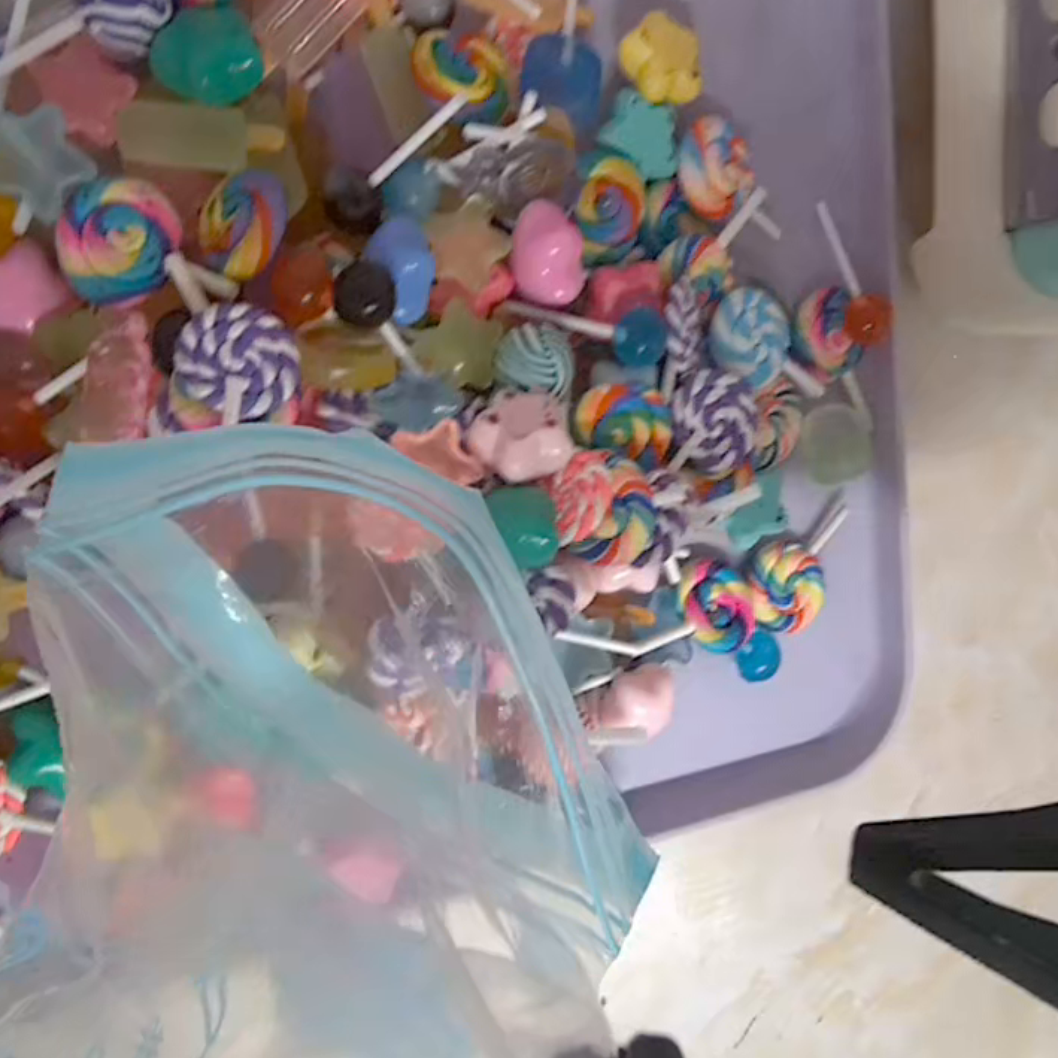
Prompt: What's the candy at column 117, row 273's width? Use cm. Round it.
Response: 3 cm

